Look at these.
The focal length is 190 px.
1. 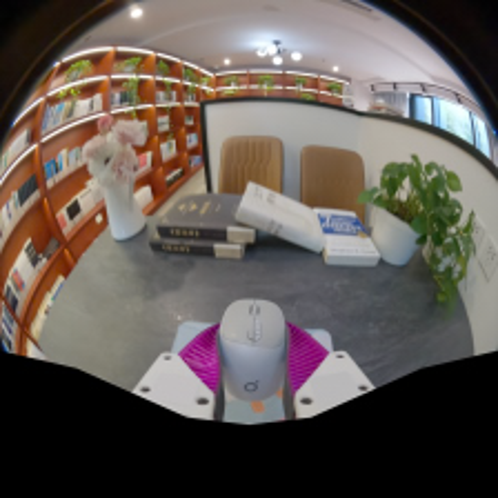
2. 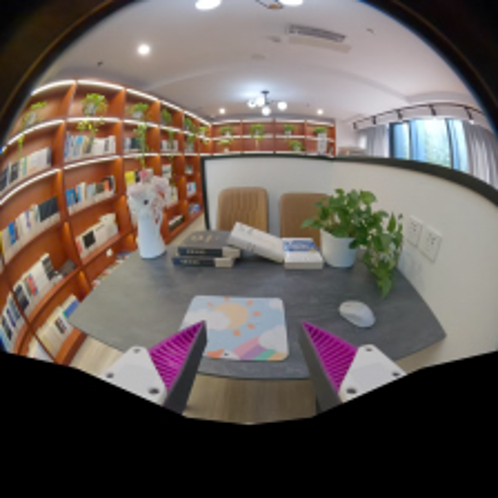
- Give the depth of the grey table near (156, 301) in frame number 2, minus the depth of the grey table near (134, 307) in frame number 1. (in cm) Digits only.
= 19.2
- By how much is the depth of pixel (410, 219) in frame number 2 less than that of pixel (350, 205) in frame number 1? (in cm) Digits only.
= 45.4
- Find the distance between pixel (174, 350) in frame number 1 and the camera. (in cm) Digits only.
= 26.5
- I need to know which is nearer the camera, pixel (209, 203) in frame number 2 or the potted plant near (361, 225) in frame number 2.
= potted plant near (361, 225) in frame number 2
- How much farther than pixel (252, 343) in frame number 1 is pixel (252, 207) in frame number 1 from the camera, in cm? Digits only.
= 29.1
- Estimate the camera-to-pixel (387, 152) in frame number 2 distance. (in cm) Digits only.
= 260.7
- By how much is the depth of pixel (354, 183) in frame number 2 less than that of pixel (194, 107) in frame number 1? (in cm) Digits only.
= 191.7
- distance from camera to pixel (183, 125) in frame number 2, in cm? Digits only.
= 281.6
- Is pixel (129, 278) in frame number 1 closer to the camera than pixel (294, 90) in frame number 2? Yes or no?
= yes
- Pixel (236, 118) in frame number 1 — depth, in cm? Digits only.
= 113.3
